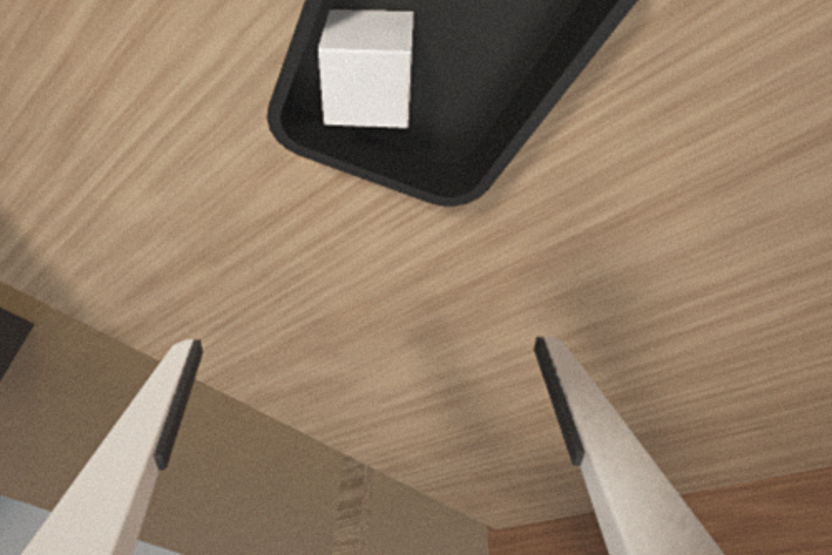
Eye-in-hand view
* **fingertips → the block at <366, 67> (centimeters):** 11.1
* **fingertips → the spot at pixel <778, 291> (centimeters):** 30.6
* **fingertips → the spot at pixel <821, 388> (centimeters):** 41.5
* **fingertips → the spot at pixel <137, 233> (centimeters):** 24.8
